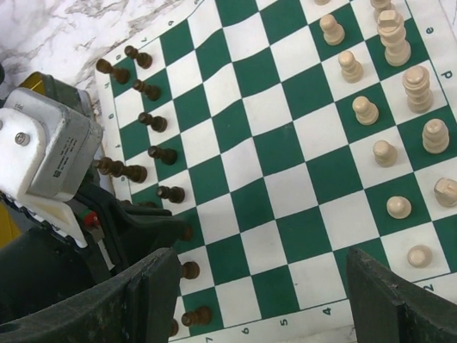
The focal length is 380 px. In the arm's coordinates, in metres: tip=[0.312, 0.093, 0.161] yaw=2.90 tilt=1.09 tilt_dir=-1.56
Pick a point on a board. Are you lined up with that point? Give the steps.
Board: pixel (283, 180)
Spot straight below the gripper: (351, 262)
Gap right in the picture ≈ -0.052 m
Gap up in the picture ≈ 0.066 m
Picture right, in the arm's axes = (cos(yaw), sin(yaw)) = (cos(2.90), sin(2.90)) = (-0.971, 0.239)
Picture up, in the arm's axes = (-sin(yaw), cos(yaw)) = (-0.239, -0.971)
Move = gap right × picture right + gap up × picture up = -0.052 × (-0.971, 0.239) + 0.066 × (-0.239, -0.971) = (0.035, -0.077) m
Target = tip + move = (0.312, 0.093) + (0.035, -0.077) = (0.347, 0.016) m
Length of the move = √(0.035² + (-0.077)²) = 0.085 m
Lined up (within 0.02 m)? 0.085 ≥ 0.02, so no
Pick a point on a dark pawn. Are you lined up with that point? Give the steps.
Dark pawn: pixel (141, 56)
Spot straight below the gripper: (351, 262)
Gap right in the picture ≈ -0.198 m
Gap up in the picture ≈ 0.208 m
Picture right, in the arm's axes = (cos(yaw), sin(yaw)) = (cos(2.90), sin(2.90)) = (-0.971, 0.239)
Picture up, in the arm's axes = (-sin(yaw), cos(yaw)) = (-0.239, -0.971)
Move = gap right × picture right + gap up × picture up = -0.198 × (-0.971, 0.239) + 0.208 × (-0.239, -0.971) = (0.143, -0.249) m
Target = tip + move = (0.312, 0.093) + (0.143, -0.249) = (0.455, -0.156) m
Length of the move = √(0.143² + (-0.249)²) = 0.287 m
Lined up (within 0.02 m)? 0.287 ≥ 0.02, so no
